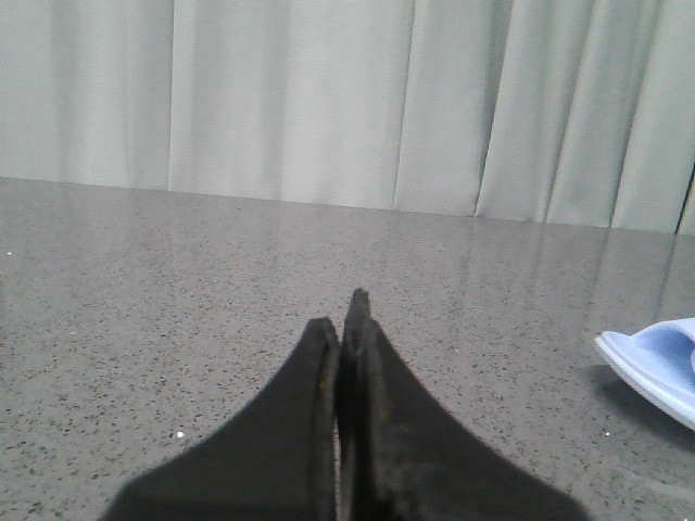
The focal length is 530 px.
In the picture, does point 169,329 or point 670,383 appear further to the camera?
point 169,329

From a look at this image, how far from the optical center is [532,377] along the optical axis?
13.47 inches

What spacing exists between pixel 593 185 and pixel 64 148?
0.73 metres

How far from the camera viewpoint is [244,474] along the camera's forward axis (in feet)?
0.20

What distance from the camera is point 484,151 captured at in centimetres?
72.7

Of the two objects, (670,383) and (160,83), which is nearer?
(670,383)

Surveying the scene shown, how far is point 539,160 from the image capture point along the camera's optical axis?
28.77 inches

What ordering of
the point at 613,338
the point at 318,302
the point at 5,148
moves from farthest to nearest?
the point at 5,148, the point at 318,302, the point at 613,338

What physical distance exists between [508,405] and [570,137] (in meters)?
0.52

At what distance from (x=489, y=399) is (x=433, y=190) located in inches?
18.17

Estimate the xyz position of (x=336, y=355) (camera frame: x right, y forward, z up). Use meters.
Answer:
(-0.003, 0.109, -0.024)

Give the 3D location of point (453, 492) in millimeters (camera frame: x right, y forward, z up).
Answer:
(12, 59, -28)

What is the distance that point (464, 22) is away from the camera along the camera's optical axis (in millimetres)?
678

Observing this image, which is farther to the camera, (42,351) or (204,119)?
(204,119)

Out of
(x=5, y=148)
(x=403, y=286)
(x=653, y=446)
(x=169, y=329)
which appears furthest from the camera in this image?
(x=5, y=148)

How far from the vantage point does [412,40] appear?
681 millimetres

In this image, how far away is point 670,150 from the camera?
2.389ft

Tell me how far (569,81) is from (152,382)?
63.6cm

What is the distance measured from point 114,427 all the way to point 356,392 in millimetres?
209

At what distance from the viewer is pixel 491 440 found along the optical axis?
0.28 metres

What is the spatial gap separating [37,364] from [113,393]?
0.06 meters

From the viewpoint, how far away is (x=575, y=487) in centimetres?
25.0

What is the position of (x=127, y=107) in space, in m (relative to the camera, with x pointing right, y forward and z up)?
(-0.293, 0.712, 0.171)
